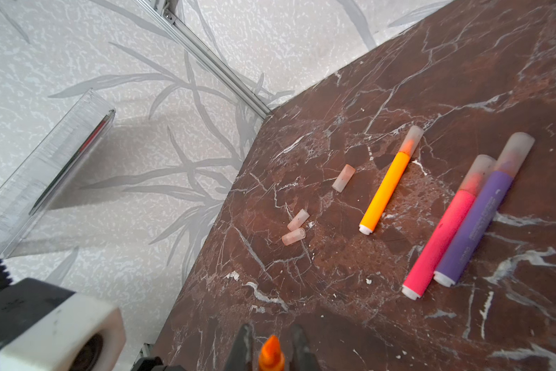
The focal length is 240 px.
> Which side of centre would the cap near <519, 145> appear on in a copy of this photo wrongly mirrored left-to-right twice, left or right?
right
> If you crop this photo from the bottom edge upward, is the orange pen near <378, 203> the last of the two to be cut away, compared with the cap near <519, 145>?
no
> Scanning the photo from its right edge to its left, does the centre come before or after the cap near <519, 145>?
after
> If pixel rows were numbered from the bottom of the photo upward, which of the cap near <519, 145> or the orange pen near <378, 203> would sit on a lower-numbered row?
the orange pen
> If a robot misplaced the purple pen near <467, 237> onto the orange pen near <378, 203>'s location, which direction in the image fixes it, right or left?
right
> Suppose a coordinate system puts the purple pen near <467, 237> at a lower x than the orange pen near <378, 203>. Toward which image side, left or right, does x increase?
left
